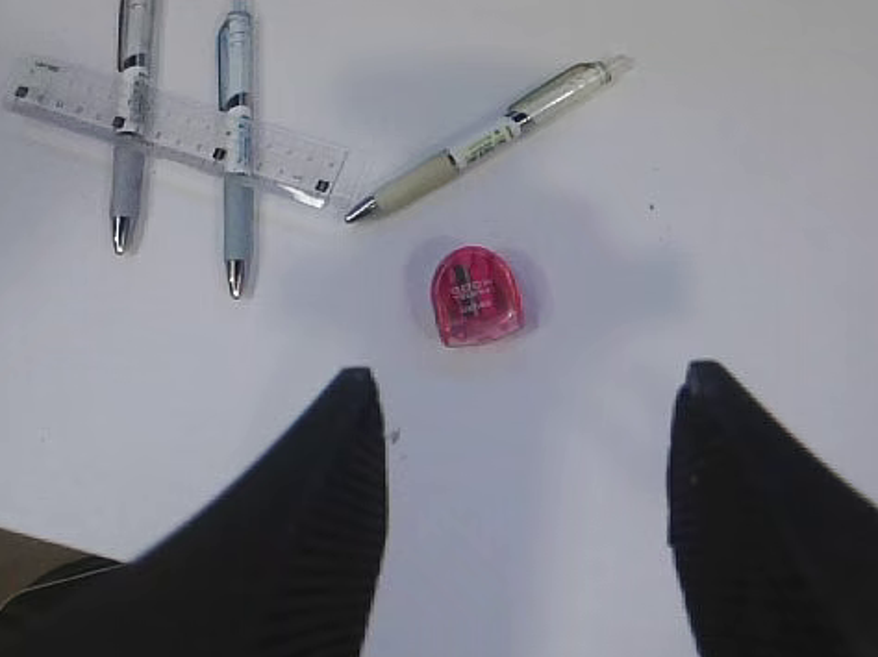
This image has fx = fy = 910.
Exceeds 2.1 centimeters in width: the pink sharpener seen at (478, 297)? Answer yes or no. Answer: yes
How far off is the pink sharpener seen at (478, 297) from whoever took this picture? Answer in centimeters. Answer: 37.9 centimeters from the camera.
